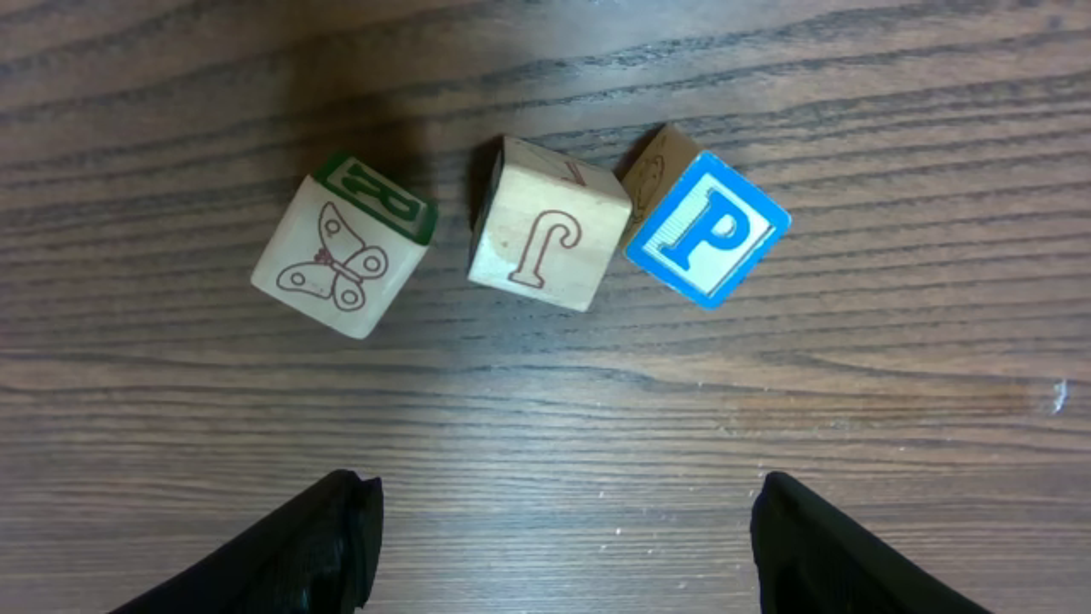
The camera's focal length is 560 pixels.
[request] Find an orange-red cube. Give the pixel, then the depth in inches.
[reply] Orange-red cube not visible.
